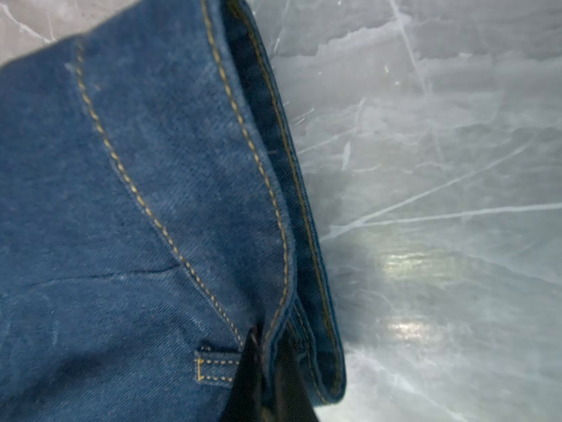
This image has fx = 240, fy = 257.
In the real scene, the surface at (486, 398) and the surface at (300, 326) are separated by eighty millimetres, point to point.
From the lens, the surface at (486, 398) is about one hundred four millimetres away.
In camera coordinates, the surface at (413, 288) has a depth of one hundred five millimetres.
As the crow flies, the surface at (413, 288) to the surface at (292, 103) is ninety-two millimetres.
The camera's distance to the surface at (300, 326) comes out to one hundred six millimetres.
The camera's distance to the surface at (389, 305) comes out to one hundred seven millimetres.
